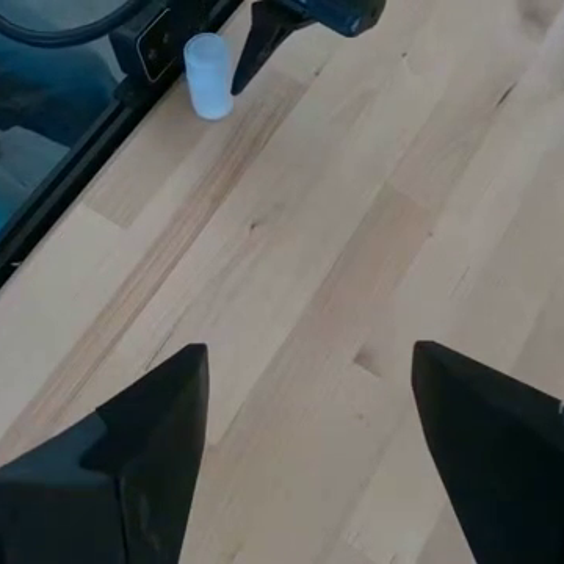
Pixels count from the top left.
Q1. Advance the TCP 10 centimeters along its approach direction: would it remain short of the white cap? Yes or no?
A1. yes

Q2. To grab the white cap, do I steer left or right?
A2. Left for the white cap.

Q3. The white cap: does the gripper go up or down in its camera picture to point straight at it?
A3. I'd say up.

